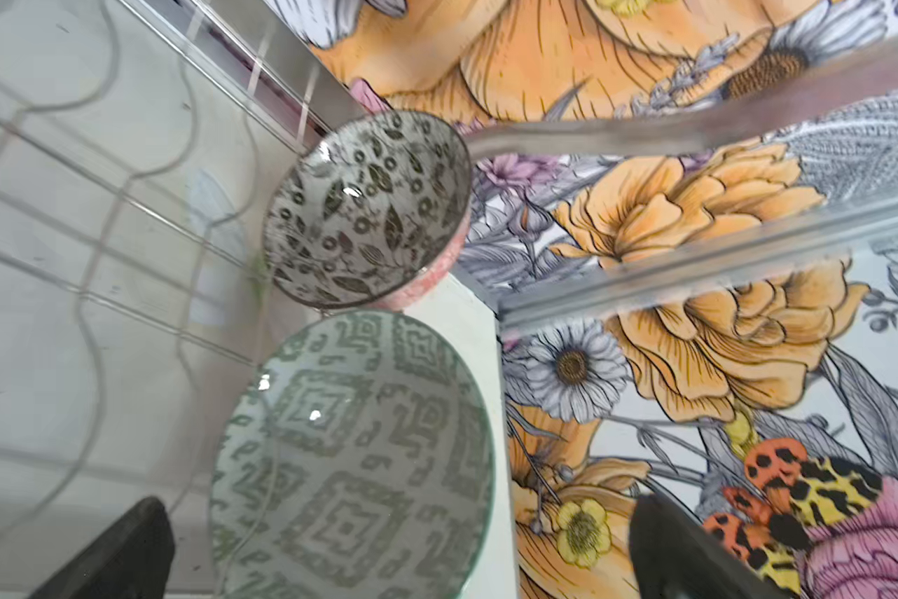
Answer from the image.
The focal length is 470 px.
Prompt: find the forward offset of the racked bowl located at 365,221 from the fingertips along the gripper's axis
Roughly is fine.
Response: Roughly 0.21 metres ahead of the tips.

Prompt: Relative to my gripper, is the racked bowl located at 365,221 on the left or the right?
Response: Confirmed: left.

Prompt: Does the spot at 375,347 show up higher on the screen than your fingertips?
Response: Yes.

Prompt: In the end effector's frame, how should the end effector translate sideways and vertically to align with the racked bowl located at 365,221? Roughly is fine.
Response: Move the gripper 0.02 metres left and 0.03 metres down.

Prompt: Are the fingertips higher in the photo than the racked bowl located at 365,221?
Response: No.

